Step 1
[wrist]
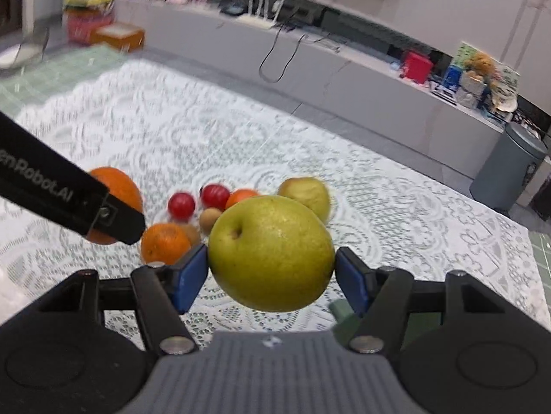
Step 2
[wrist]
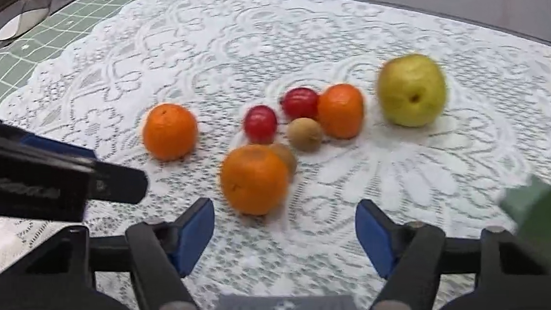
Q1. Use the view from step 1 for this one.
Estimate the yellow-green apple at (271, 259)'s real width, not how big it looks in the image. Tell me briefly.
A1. It's about 5.4 cm across.

